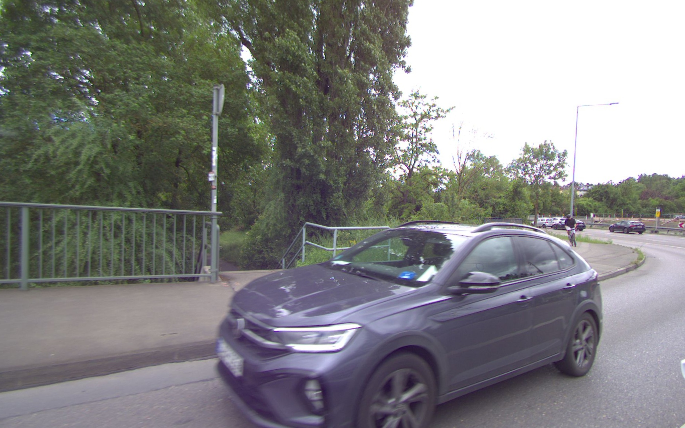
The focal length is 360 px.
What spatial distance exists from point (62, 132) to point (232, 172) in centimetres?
752

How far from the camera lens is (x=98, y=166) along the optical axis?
753 centimetres

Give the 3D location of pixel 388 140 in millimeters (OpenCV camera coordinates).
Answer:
(1689, -2567, 13237)

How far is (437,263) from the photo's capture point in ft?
11.8

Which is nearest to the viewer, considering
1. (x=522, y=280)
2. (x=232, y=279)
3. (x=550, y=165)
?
(x=522, y=280)

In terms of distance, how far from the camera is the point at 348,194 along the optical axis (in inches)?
478

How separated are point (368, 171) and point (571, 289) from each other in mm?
8700

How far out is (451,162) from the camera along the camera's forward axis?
85.7 ft

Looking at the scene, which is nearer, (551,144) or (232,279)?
(232,279)

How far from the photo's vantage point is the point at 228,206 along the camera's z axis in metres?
13.8

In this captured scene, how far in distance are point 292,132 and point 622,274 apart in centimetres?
1098

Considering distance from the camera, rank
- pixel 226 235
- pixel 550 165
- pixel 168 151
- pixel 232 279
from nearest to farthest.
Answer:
1. pixel 232 279
2. pixel 168 151
3. pixel 550 165
4. pixel 226 235

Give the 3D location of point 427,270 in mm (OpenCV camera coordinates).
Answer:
(784, 498, 3329)

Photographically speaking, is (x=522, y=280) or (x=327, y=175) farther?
(x=327, y=175)

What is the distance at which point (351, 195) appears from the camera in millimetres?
12172

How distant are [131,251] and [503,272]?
7739 millimetres

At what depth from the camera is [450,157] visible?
94.7ft

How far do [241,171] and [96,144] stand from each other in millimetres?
6465

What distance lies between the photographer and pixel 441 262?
342cm

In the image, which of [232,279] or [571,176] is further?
[571,176]

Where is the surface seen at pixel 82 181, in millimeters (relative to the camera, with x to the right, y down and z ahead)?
(-4978, -593, 7001)

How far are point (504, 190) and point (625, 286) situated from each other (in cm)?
1830

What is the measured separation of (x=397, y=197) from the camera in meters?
33.2
